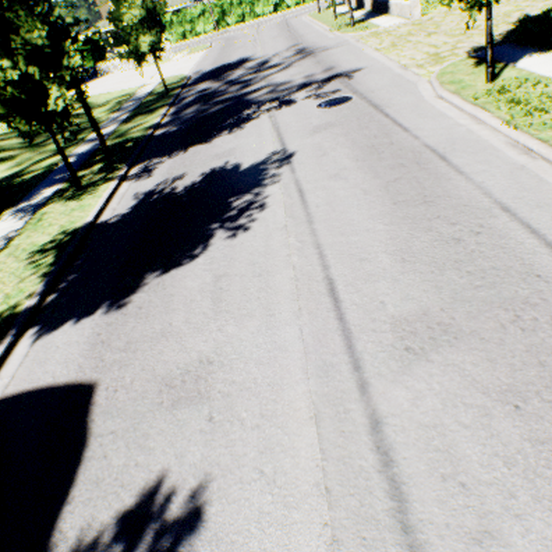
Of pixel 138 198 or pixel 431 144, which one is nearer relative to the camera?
pixel 431 144

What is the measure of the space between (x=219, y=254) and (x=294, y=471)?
4.16 metres

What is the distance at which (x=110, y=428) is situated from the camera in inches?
196

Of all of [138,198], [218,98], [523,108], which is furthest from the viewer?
[218,98]

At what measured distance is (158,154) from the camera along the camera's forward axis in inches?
537

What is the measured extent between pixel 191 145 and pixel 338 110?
453 cm

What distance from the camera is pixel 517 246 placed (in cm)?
563

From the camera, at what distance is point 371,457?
12.9 feet

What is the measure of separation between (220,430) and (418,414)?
1.91m

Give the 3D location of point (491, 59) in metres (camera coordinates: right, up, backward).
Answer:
(5.14, 5.19, -10.27)

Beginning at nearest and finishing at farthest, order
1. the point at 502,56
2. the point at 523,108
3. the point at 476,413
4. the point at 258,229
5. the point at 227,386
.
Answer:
1. the point at 476,413
2. the point at 227,386
3. the point at 258,229
4. the point at 523,108
5. the point at 502,56

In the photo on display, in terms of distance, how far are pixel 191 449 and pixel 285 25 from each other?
39.8 metres

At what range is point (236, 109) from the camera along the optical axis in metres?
15.8

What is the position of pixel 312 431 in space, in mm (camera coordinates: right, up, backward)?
(344, -1424, -4276)

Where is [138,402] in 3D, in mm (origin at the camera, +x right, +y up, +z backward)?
(-1556, -1407, -5186)

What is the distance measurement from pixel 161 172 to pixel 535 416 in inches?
416

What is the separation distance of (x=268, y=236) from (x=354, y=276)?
6.70ft

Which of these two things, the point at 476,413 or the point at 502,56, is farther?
the point at 502,56

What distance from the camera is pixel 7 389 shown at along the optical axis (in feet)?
19.8

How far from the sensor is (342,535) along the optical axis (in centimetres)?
350

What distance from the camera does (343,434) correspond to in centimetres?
417

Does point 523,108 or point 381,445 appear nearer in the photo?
point 381,445

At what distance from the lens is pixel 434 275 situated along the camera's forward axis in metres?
5.59
